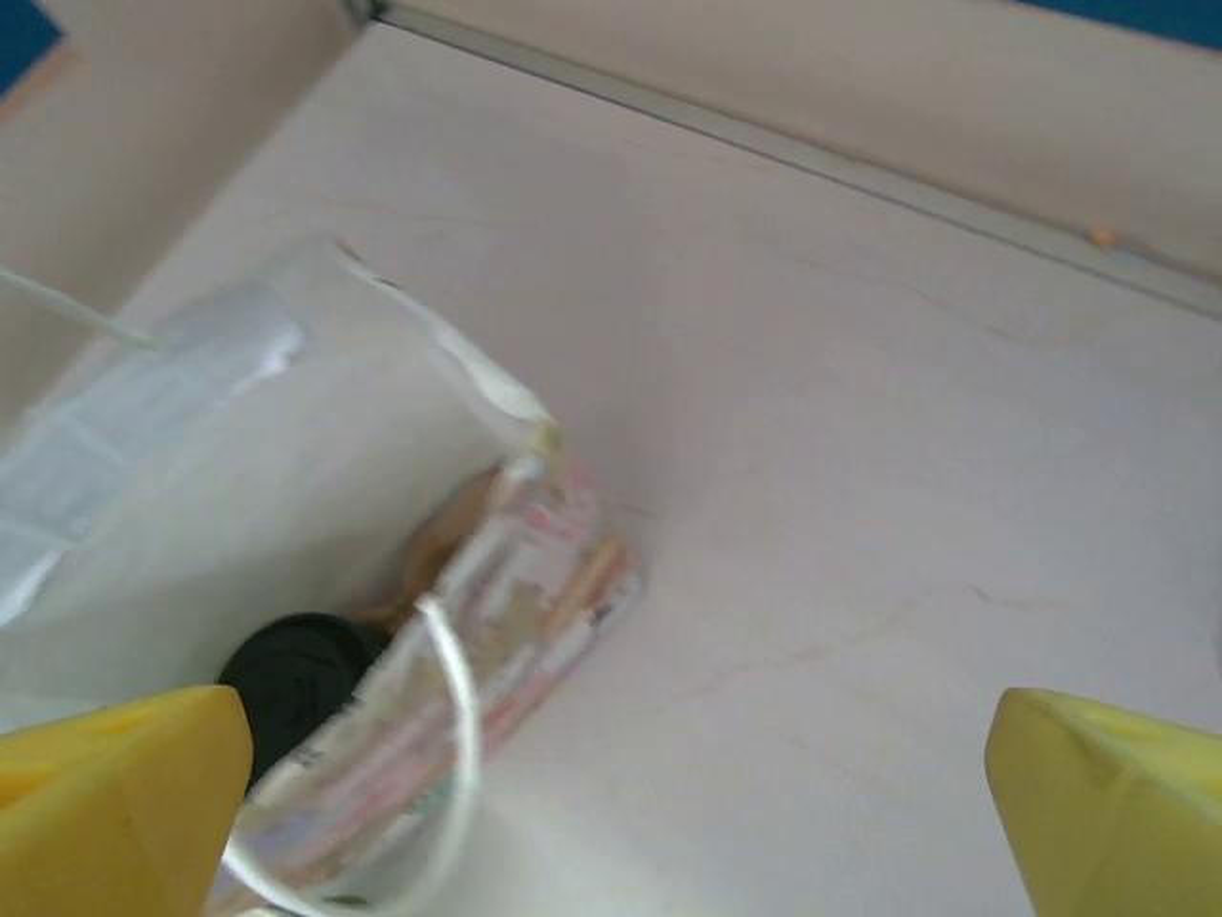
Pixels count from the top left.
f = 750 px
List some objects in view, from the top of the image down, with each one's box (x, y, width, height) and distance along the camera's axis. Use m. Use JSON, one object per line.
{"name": "white paper bag", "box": [0, 241, 638, 644], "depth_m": 0.323}
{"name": "black round lid", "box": [218, 613, 170, 174], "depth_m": 0.340}

